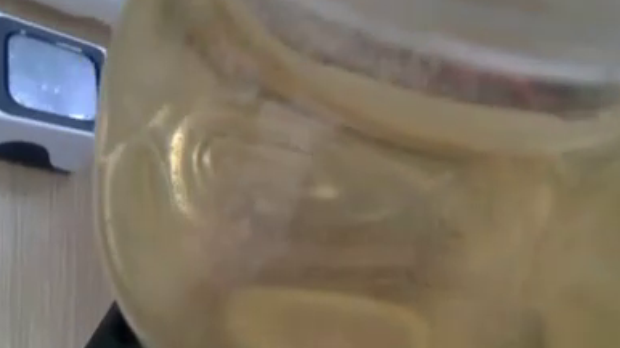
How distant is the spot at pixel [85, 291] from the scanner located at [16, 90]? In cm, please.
16.9

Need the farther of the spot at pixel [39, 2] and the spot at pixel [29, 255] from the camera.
spot at pixel [39, 2]

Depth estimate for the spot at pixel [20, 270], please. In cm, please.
39.4

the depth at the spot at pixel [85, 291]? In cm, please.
43.6

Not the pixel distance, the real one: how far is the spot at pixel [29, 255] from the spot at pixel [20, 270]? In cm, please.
1.6

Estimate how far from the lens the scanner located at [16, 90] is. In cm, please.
38.7

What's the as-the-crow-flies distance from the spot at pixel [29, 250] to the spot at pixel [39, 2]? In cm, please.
23.7

